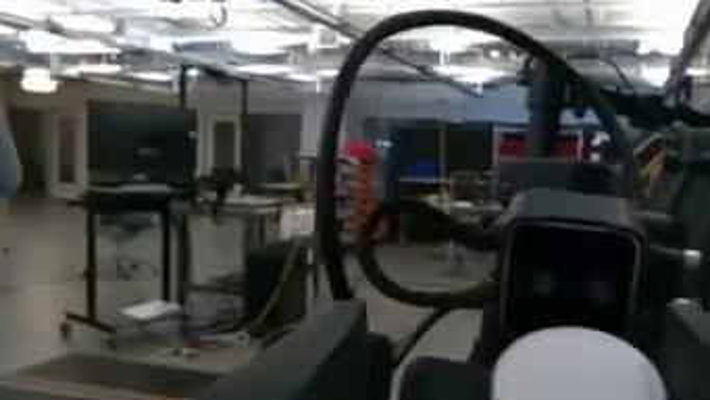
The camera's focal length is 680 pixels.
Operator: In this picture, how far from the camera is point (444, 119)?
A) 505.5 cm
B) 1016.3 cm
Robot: A) 505.5 cm
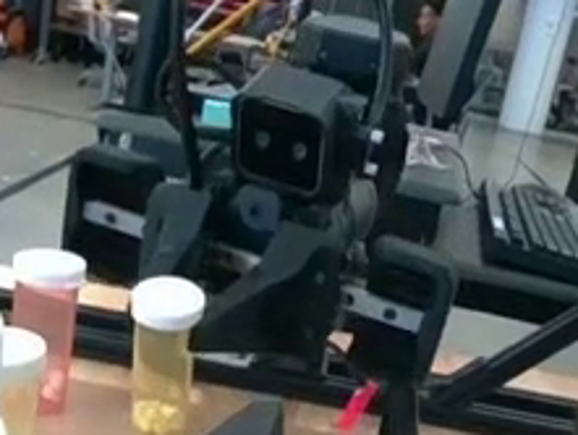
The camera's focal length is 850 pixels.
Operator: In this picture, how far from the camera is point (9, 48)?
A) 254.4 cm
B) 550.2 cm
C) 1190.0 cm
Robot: B) 550.2 cm
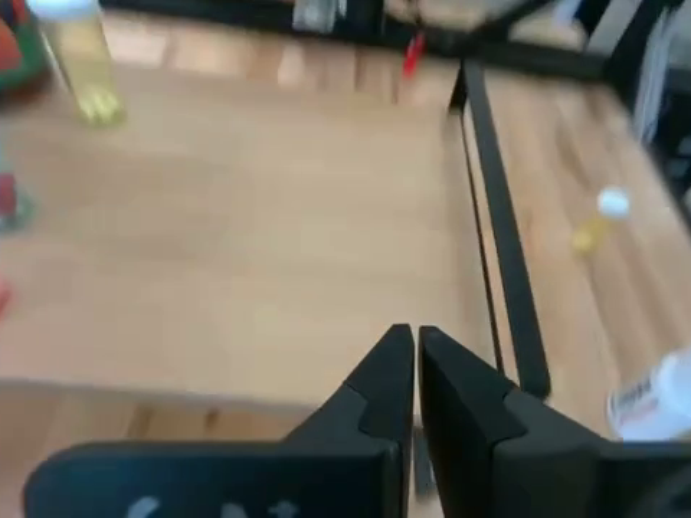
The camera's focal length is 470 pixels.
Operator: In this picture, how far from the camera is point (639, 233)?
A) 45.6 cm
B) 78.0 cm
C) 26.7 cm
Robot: A) 45.6 cm
